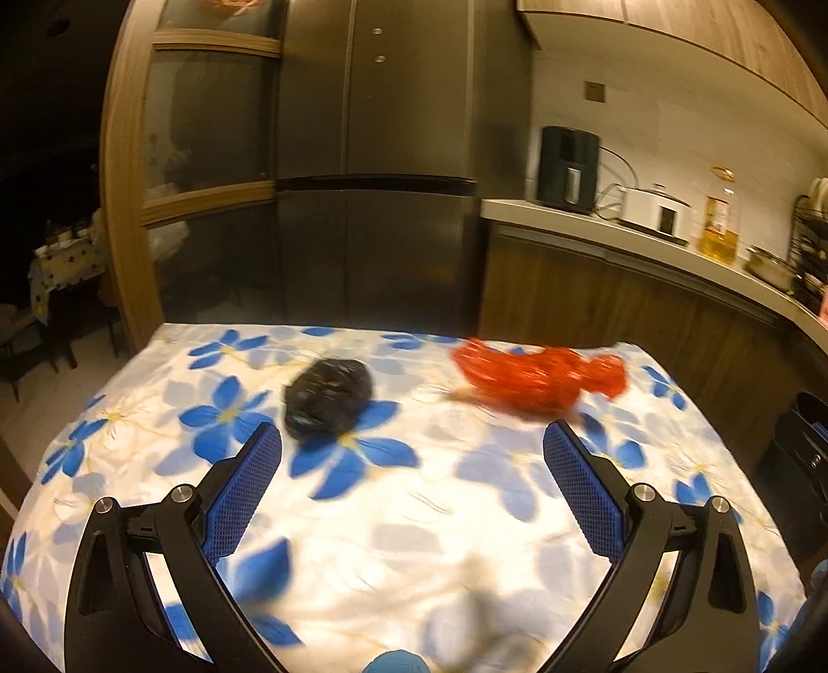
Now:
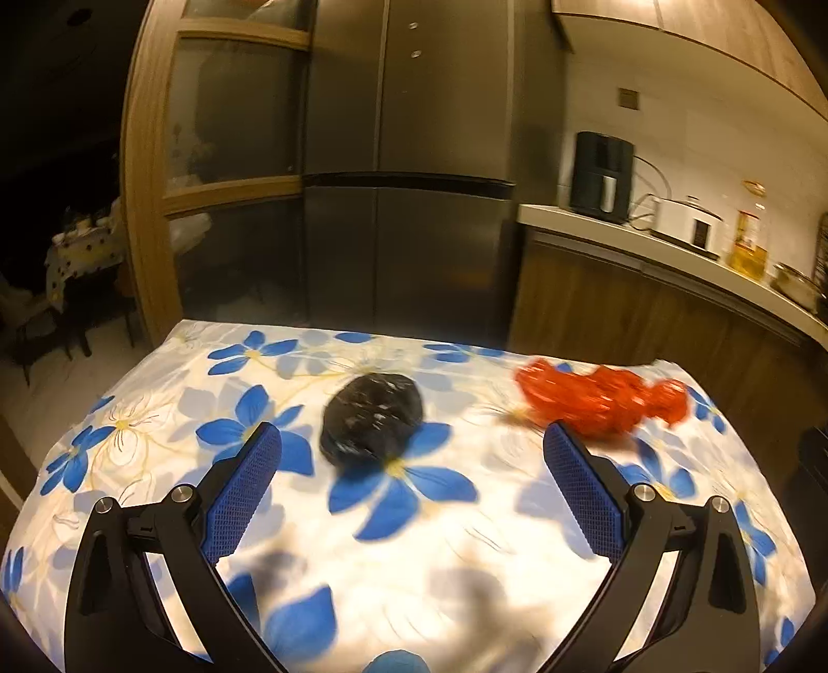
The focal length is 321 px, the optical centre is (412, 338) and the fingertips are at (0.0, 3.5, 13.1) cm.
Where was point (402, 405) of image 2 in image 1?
[351, 383]
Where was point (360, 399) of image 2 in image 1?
[314, 379]
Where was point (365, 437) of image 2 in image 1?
[316, 409]
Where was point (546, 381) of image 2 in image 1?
[482, 360]
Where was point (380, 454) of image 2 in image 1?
[333, 426]
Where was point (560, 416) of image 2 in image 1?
[500, 392]
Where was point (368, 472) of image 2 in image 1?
[323, 443]
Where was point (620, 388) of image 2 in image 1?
[557, 364]
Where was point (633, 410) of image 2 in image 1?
[569, 384]
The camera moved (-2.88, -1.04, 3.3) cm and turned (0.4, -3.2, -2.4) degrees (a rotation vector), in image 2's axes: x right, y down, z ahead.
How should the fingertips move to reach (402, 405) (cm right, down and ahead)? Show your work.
Same point in image 1: (351, 383)
Lens distortion: small
Without the rotation = (351, 383) rotated by (-0.4, 3.2, 2.4) degrees = (367, 383)
Parallax in x = 367 - 402 = -35 px
Pixels from centre = 367 - 412 = -45 px
Depth = (focal length · move right - pixels from centre · move ahead) / parallax = (321 · (-2.88) - (-45) · 3.3) / (-35) = (-924.48 - (-148.5)) / (-35) = -775.98 / (-35) = 22.2 cm
Right of the camera = (x - centre x) · depth / focal length = (402 - 412) · 22.2 / 321 = -0.7 cm
Down from the camera = (y - centre y) · depth / focal length = (405 - 338) · 22.2 / 321 = 4.6 cm
Offset = (right, down, depth) - fingertips = (-0.7, 4.6, 22.2) - (0.0, 3.5, 13.1) = (-0.7, 1.1, 9.1) cm
Would closing now pinch that exact spot? no
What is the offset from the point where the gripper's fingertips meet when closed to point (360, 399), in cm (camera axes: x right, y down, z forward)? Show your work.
Same point in image 1: (314, 379)
Lens distortion: too large to triangulate
Estimated depth ≈ 20.7 cm
Right of the camera = (x - centre x) · depth / focal length = (360 - 412) · 20.7 / 321 = -3.4 cm
Down from the camera = (y - centre y) · depth / focal length = (399 - 338) · 20.7 / 321 = 3.9 cm
Offset = (right, down, depth) - fingertips = (-3.4, 3.9, 20.7) - (0.0, 3.5, 13.1) = (-3.4, 0.4, 7.6) cm
Would closing now pinch that exact spot? no
